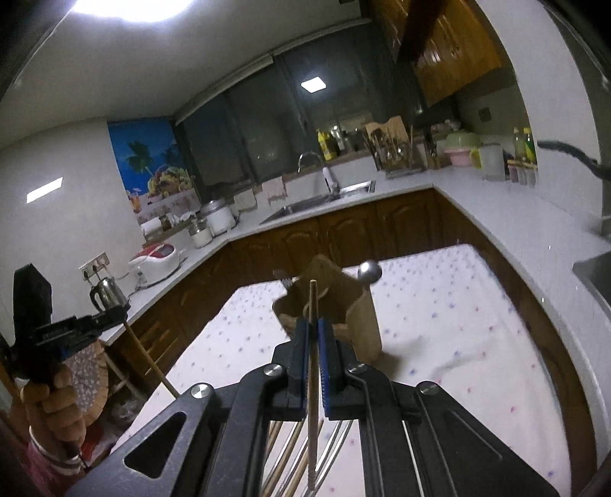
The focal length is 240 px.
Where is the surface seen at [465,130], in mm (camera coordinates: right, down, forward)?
(1194, -1011, 1309)

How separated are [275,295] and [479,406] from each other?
600 millimetres

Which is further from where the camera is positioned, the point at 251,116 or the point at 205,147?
the point at 205,147

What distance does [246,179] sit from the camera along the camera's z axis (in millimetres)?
2176

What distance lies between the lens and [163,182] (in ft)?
6.134

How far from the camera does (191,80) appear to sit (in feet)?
4.733

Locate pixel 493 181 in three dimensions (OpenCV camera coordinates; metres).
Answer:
(0.829, -0.366, 0.777)

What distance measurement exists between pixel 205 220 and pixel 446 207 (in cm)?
173.1

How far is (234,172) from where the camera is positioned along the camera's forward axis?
217.4 centimetres

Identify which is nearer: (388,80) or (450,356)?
(450,356)

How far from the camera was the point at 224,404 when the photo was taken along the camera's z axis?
62 mm

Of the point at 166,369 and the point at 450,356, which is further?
the point at 166,369

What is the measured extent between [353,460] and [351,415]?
0.833 feet

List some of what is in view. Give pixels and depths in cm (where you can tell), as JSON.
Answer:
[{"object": "metal spoon handle", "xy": [369, 270], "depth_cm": 31.8}, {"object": "fork", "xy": [282, 276]}]

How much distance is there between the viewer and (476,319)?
33.0 centimetres

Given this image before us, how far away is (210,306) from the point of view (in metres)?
1.398

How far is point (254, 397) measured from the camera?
0.063 m

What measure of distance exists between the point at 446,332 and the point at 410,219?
103.1 cm
